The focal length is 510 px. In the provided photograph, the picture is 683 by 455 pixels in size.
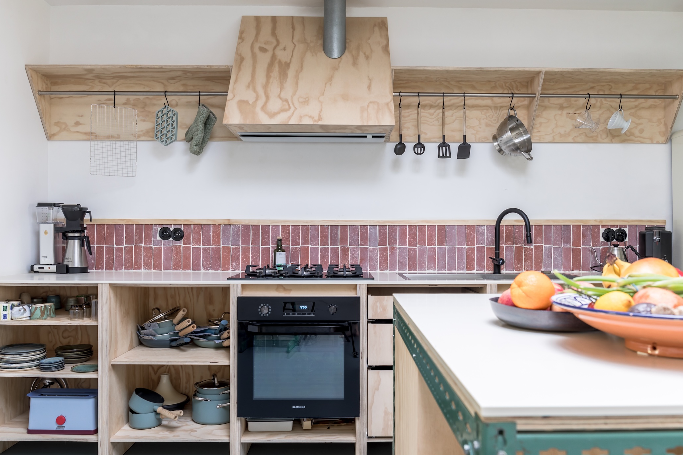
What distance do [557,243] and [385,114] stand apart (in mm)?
1368

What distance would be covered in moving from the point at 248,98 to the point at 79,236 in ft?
4.06

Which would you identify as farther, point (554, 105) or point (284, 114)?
point (554, 105)

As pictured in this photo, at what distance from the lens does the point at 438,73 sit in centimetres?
294

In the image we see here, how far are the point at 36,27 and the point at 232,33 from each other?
3.65 feet

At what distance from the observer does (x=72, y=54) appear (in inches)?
124

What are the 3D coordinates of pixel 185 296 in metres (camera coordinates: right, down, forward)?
(-0.90, 0.40, 2.96)

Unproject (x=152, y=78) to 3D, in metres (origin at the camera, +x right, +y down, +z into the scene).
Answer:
(-1.14, -0.90, 3.10)

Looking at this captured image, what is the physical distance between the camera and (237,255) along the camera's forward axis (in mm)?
3055

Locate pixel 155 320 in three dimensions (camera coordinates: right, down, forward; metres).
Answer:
(-1.01, 0.50, 2.77)

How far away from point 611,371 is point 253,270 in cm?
228

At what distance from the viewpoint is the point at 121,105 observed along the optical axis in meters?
3.13

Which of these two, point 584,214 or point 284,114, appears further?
point 584,214

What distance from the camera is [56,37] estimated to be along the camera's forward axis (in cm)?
316

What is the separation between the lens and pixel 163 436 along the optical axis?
8.06 feet

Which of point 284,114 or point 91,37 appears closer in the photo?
point 284,114

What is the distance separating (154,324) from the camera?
2.66m

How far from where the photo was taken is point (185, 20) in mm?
3143

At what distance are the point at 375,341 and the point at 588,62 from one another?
2167 millimetres

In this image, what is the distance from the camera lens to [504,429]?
57cm

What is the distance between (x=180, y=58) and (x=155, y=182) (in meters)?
0.77
